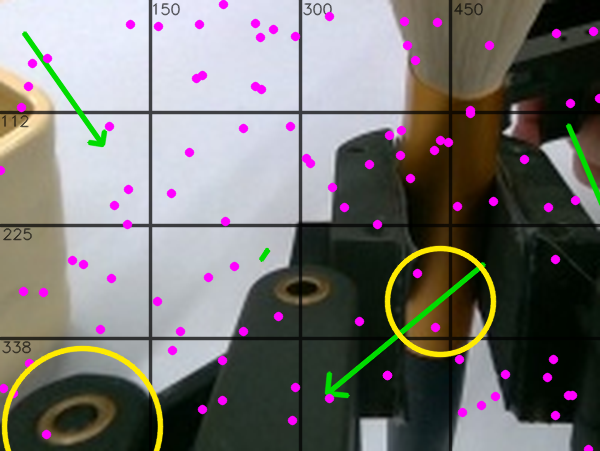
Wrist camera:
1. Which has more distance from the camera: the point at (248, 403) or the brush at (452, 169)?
The brush at (452, 169), I'd say.
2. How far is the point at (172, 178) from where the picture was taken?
The camera is 36.1 centimetres from the point at (172, 178).
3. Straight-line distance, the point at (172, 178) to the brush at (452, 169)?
I get 28.5 centimetres.
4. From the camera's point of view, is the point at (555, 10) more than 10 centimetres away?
Yes
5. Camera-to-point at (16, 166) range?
Somewhere near 19.9 centimetres.
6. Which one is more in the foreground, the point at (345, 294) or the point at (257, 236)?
It's the point at (345, 294).
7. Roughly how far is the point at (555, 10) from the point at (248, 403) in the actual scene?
Best guess: 22.0 centimetres.
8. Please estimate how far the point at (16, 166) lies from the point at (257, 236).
Somewhere around 15.5 centimetres.
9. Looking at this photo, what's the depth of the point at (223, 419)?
Depth: 5.8 centimetres.
